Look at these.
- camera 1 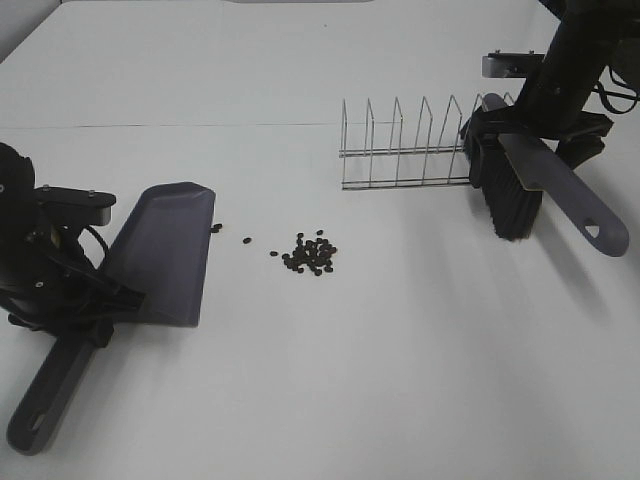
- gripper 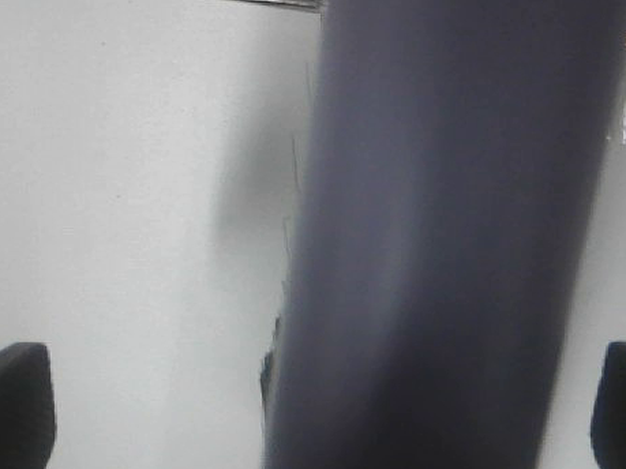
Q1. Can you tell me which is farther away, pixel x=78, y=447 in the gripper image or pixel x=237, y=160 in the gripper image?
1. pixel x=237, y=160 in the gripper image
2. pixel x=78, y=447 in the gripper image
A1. 2. pixel x=78, y=447 in the gripper image

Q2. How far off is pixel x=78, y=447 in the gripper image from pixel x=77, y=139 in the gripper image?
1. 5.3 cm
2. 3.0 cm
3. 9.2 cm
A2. 3. 9.2 cm

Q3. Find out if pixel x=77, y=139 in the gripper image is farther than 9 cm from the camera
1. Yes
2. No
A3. 1. Yes

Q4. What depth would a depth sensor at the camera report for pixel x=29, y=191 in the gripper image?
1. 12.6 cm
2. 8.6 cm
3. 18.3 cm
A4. 3. 18.3 cm

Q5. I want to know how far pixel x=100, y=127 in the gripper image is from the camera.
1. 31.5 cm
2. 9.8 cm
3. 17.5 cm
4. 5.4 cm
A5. 3. 17.5 cm

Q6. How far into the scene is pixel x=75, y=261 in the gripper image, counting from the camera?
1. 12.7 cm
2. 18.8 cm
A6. 2. 18.8 cm

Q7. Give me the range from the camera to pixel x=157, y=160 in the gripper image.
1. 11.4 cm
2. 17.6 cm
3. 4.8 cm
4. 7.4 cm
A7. 2. 17.6 cm

